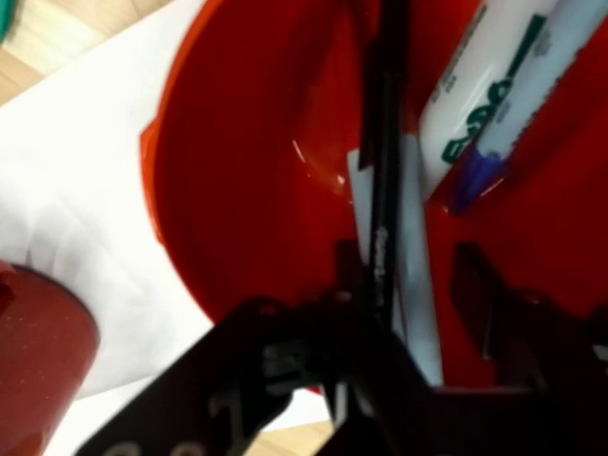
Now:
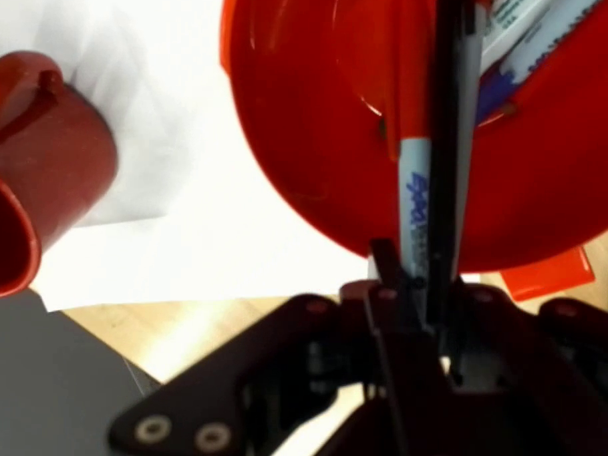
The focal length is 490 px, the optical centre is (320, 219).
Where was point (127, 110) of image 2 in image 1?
[94, 278]
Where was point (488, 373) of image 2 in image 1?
on the gripper
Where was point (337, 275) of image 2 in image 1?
hidden
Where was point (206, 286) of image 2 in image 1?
hidden
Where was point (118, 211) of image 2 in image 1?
[112, 374]
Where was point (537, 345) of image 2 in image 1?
on the gripper
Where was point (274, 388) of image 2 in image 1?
on the gripper
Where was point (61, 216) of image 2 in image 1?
[41, 428]
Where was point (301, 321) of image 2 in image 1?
on the gripper
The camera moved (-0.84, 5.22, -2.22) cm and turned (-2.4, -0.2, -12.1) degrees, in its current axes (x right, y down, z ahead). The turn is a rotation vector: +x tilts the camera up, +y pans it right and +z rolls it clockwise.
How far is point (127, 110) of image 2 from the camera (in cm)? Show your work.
Match in image 1: (94, 278)
Lens distortion: small
With the camera's turn undone = (94, 278) rotated by (2.4, 0.2, 12.1) degrees = (91, 209)
Parallax in y = 209 - 110 = 99 px
Pixels from centre = 209 - 219 = -10 px
Depth = (focal length * move down - pixels from centre * move ahead) / parallax = (490 * 5.22 - (-10) * (-2.22)) / 99 = (2557.8 - 22.2) / 99 = 2535.6 / 99 = 25.6 cm
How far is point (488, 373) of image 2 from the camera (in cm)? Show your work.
Match in image 1: it moves with the camera, so can't triangulate
Depth by eye ~ 10.6 cm
